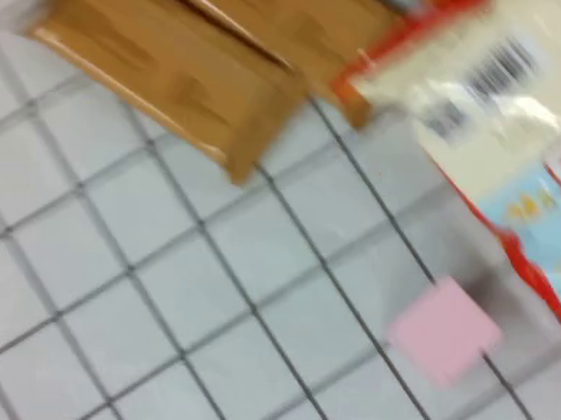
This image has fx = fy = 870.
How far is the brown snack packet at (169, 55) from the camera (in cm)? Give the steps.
Physical span ≈ 5.4 cm
Edges: (133, 106), (199, 15)
Span in pixels = √((199 − 133)² + (106 − 15)²) = 112 px
Distance from the camera = focal length × physical span / span in pixels = 870 × 5.4 / 112 = 41.9 cm
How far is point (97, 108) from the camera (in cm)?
42.6
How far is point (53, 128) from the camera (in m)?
0.424
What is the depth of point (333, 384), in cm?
41.1
